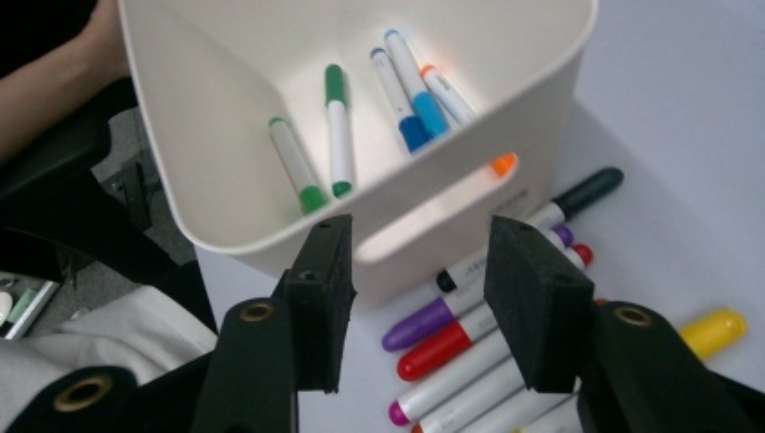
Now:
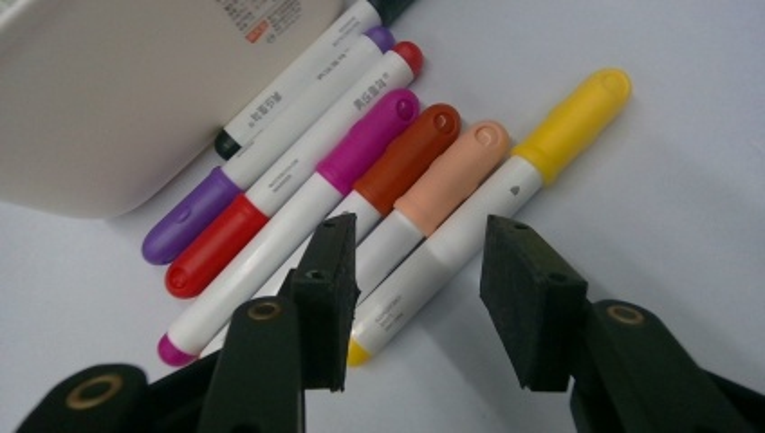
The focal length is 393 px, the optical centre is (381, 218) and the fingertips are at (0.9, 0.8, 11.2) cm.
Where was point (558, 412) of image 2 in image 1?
out of view
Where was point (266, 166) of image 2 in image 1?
[473, 306]
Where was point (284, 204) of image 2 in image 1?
[483, 338]
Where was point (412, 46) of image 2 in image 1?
[587, 249]
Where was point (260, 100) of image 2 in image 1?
[476, 257]
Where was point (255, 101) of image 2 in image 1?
[472, 257]
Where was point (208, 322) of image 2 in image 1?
[425, 402]
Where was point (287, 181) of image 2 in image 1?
[489, 322]
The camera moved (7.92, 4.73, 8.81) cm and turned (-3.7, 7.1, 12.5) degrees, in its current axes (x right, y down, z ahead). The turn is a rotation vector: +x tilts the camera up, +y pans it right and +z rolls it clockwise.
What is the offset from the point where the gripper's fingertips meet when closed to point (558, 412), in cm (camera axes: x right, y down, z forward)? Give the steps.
Same point in image 1: out of view, so can't triangulate
Depth ≈ 11.8 cm
Right of the camera = (x - centre x) · depth / focal length = (558 - 381) · 11.8 / 393 = 5.3 cm
Down from the camera = (y - centre y) · depth / focal length = (412 - 218) · 11.8 / 393 = 5.8 cm
From the fingertips = (right, down, depth) - fingertips = (5.3, 5.8, 11.8) - (0.9, 0.8, 11.2) = (4.4, 5.0, 0.6) cm
Would the fingertips close on that exact spot? no
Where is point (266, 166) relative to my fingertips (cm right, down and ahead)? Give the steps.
Same point in image 1: (473, 306)
Lens distortion: small
With the camera's turn undone = (473, 306) rotated by (3.7, -7.1, -12.5) degrees = (436, 262)
Shift in x = 436 - 266 = 170 px
Pixels from centre = 436 - 381 = 55 px
Depth = (focal length · move right - pixels from centre · move ahead) / shift = (393 · 7.92 - 55 · 8.81) / 170 = (3112.56 - 484.55) / 170 = 2628.01 / 170 = 15.5 cm
Right of the camera = (x - centre x) · depth / focal length = (266 - 381) · 15.5 / 393 = -4.5 cm
Down from the camera = (y - centre y) · depth / focal length = (166 - 218) · 15.5 / 393 = -2.1 cm
From the fingertips = (right, down, depth) - fingertips = (-4.5, -2.1, 15.5) - (0.9, 0.8, 11.2) = (-5.4, -2.9, 4.3) cm
Would the fingertips close on that exact spot? no
